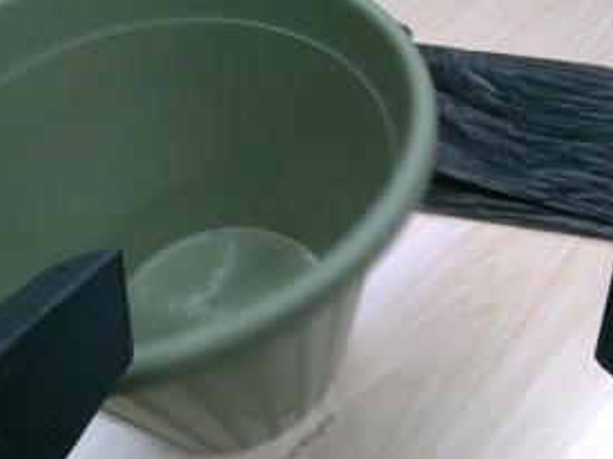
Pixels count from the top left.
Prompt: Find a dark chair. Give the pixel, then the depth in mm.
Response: Dark chair not found

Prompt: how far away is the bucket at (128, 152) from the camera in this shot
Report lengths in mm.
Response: 293 millimeters

